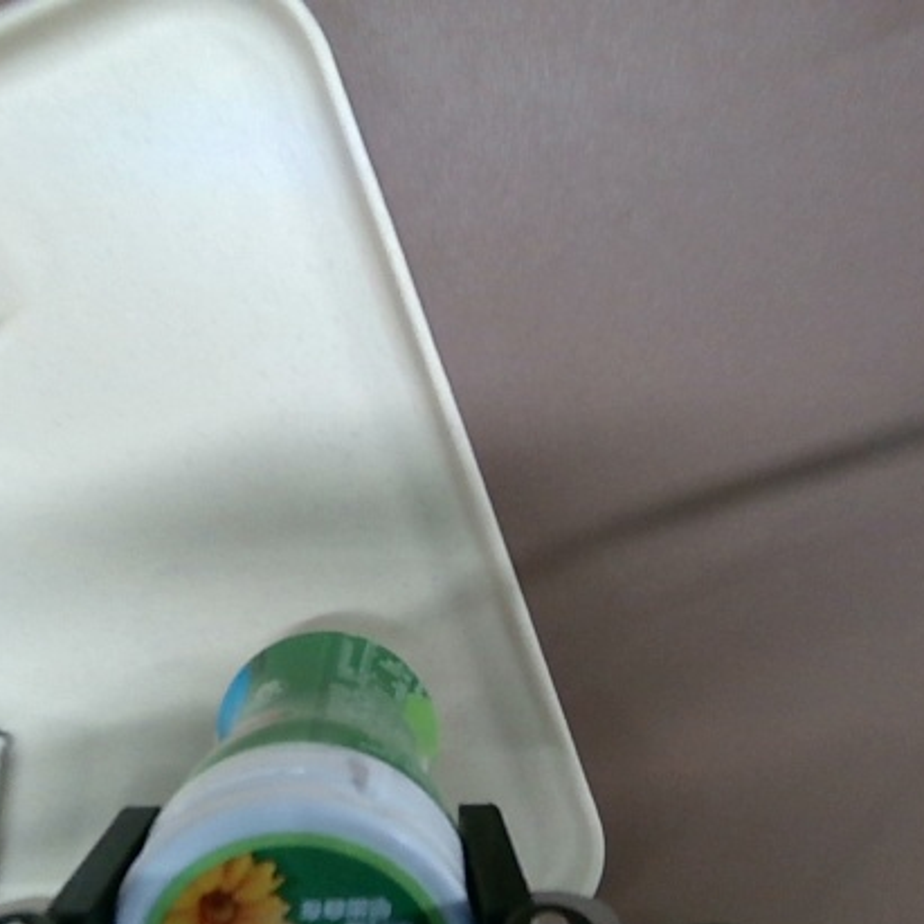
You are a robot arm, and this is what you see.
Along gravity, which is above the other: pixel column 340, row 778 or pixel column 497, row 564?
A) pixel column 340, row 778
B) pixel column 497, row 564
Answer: A) pixel column 340, row 778
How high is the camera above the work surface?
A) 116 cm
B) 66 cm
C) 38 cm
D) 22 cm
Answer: D) 22 cm
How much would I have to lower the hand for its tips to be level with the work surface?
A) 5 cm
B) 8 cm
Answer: B) 8 cm
